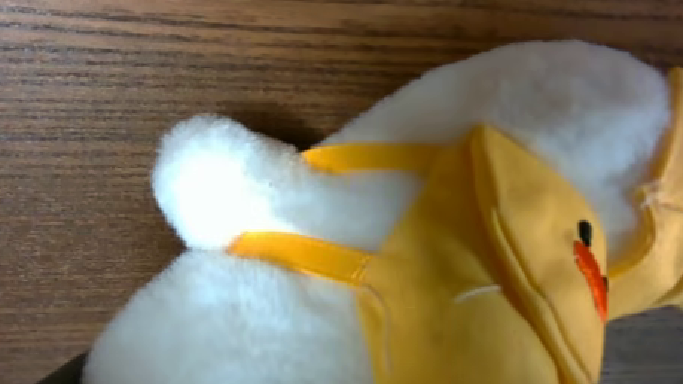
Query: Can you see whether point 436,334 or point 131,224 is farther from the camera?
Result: point 131,224
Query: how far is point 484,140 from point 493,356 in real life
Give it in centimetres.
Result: 2.8
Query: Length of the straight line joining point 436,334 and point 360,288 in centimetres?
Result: 1.2
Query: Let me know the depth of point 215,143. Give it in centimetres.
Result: 7.8
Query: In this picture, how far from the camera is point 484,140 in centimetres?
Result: 6.7
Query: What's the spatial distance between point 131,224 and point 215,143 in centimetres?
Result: 3.8
